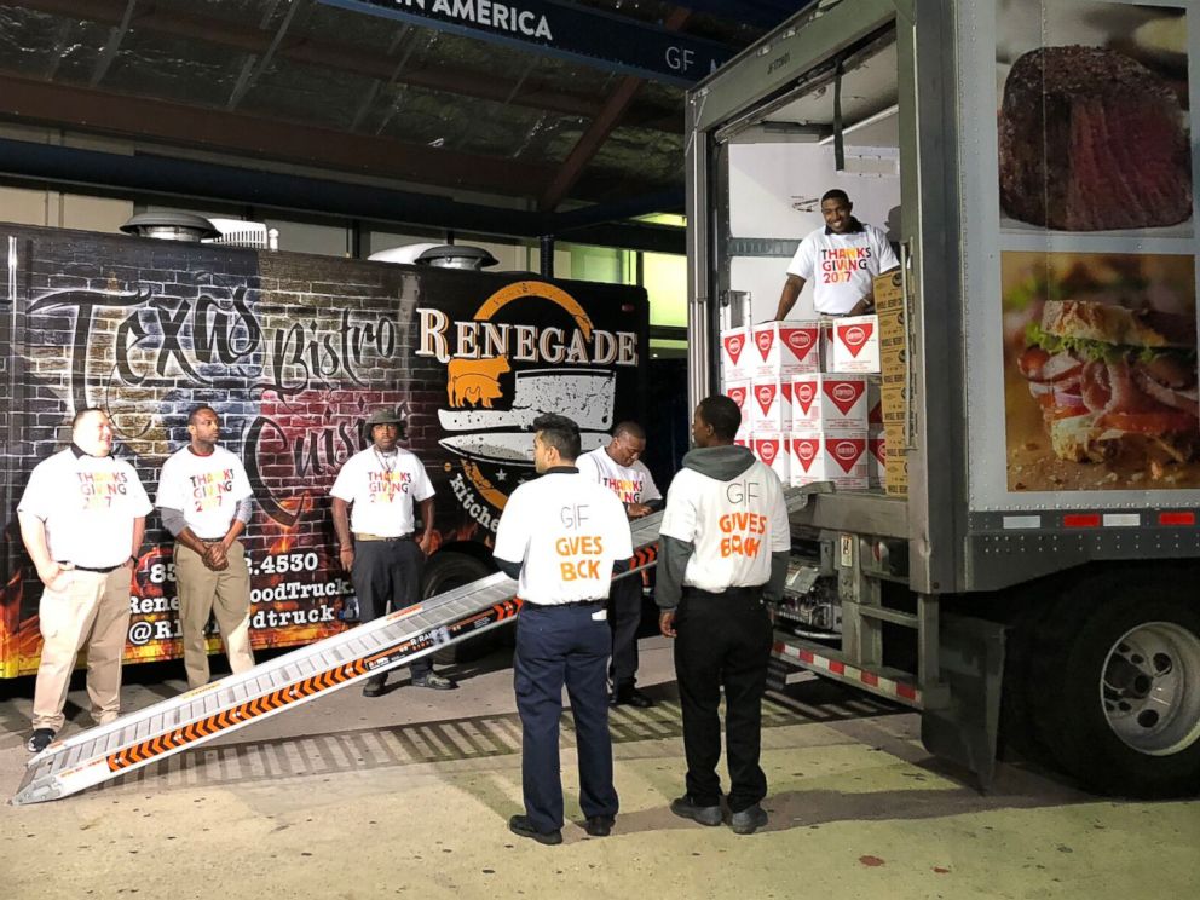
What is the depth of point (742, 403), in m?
6.820
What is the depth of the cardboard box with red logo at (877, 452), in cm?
619.9
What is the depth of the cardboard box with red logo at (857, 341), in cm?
604.7
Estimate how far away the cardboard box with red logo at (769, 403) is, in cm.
650.0
